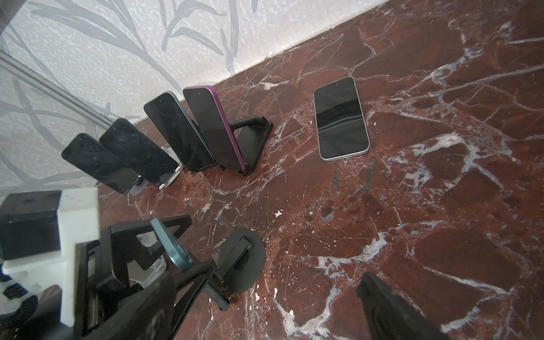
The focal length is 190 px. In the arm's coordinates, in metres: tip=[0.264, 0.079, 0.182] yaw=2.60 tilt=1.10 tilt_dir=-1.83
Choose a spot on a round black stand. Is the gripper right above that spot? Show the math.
Round black stand: at (243, 259)
Where the gripper would land: (333, 290)
Offset right in the picture ≈ -0.122 m
Offset up in the picture ≈ 0.040 m
Picture right, in the arm's axes = (cos(yaw), sin(yaw)) = (cos(2.60), sin(2.60)) = (-0.857, 0.516)
Picture up, in the arm's axes = (-sin(yaw), cos(yaw)) = (-0.516, -0.857)
Move = offset right * picture right + offset up * picture up = -0.122 * (-0.857, 0.516) + 0.040 * (-0.516, -0.857) = (0.084, -0.097) m
New position = tip + move = (0.264, 0.079) + (0.084, -0.097) = (0.348, -0.018) m
Length of the move = sqrt(0.084^2 + (-0.097)^2) = 0.128 m
Lined up (within 0.02 m)? 0.128 >= 0.02, so no
